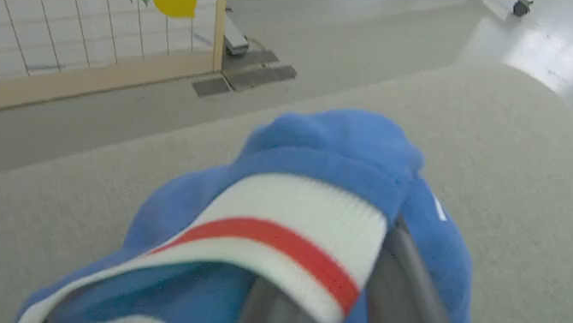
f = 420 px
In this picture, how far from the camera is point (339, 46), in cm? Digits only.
114.0
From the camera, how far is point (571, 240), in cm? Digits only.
37.9
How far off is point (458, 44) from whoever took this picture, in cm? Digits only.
124.0
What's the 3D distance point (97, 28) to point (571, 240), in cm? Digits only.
79.8
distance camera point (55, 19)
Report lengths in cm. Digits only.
72.7
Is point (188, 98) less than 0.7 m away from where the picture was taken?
No
